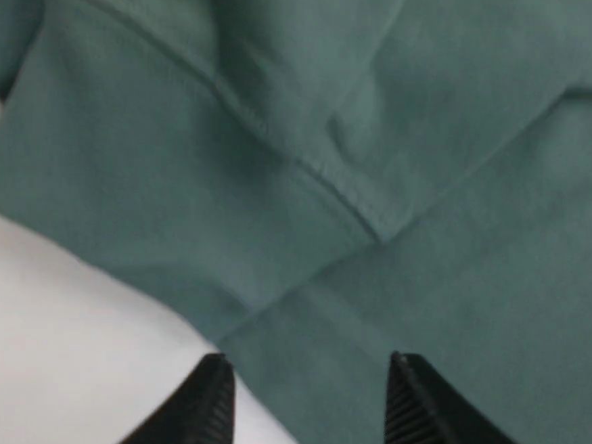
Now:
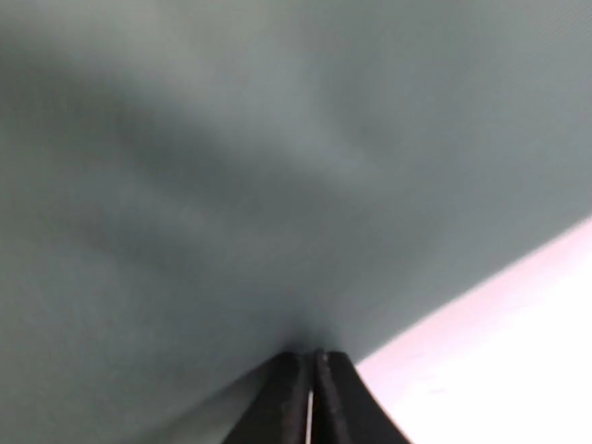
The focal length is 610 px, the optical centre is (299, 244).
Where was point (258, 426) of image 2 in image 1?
on the gripper
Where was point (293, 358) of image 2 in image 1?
on the gripper
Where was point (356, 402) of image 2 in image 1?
on the gripper
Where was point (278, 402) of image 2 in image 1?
on the gripper
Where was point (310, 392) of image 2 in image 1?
on the gripper
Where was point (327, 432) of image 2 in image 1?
on the gripper
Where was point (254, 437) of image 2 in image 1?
on the gripper
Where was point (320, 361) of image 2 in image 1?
on the gripper
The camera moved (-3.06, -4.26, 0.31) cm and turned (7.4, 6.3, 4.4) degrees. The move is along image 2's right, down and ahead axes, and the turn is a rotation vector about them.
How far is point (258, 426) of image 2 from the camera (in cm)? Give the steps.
In image 1: it moves with the camera, so can't triangulate
Depth ≈ 8.7 cm
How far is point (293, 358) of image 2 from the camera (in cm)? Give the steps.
In image 1: it moves with the camera, so can't triangulate
Depth ≈ 11.2 cm
